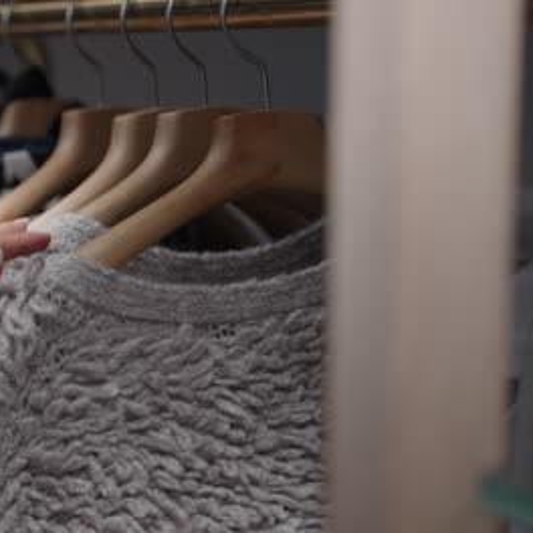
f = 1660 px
lens-to-wooden hanger near [227, 178] distance - 1.24 m
